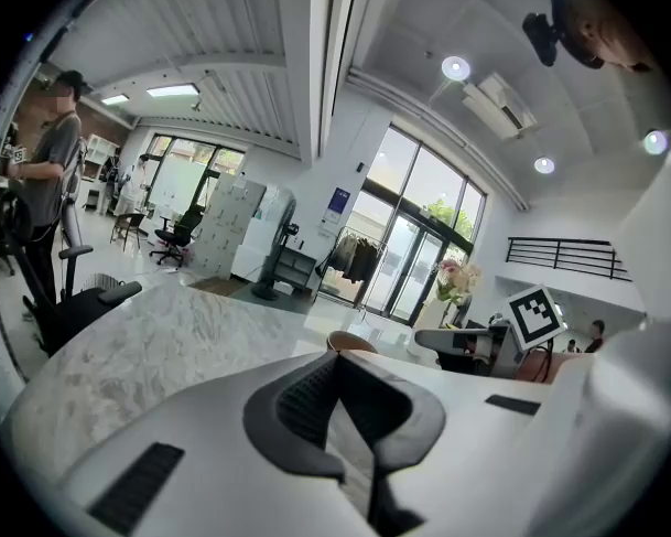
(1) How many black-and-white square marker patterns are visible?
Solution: There is one black-and-white square marker pattern.
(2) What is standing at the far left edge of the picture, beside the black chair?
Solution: A person in a dark shirt
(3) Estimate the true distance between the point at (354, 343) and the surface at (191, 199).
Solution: Estimated: 4.51 m.
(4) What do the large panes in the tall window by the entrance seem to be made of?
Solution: Clear glass
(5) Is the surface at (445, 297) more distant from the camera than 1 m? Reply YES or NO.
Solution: NO
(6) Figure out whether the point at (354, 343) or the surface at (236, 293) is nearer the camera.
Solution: Closer: the point at (354, 343)
